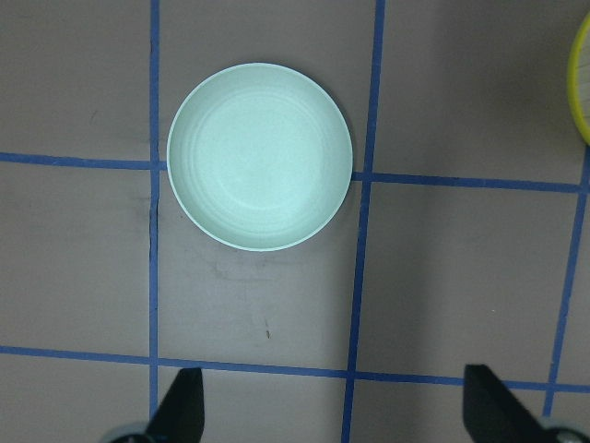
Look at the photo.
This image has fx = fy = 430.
Compute the depth of point (324, 220) in camera coordinates. Use inches. Point (324, 220) lies at roughly 18.7 in from the camera.
Compute the depth of point (165, 150) in camera coordinates. Use inches. Point (165, 150) lies at roughly 19.0 in from the camera.
Compute the depth of point (53, 231) in camera coordinates. Use inches. Point (53, 231) lies at roughly 19.8 in from the camera.
Compute the depth of point (101, 77) in camera coordinates. Use inches. Point (101, 77) lies at roughly 18.7 in from the camera.
Compute the depth of point (169, 152) in camera coordinates. Use inches. Point (169, 152) lies at roughly 18.0 in from the camera.
Compute the depth of point (409, 69) in camera coordinates. Use inches. Point (409, 69) lies at roughly 18.2 in from the camera.
Can you tell how far point (318, 415) is from the camera (inches)? Point (318, 415) is at a depth of 20.8 in.
Between point (53, 231) and point (324, 220), what's the distance (inches)? The estimated distance from point (324, 220) to point (53, 231) is 12.6 in.
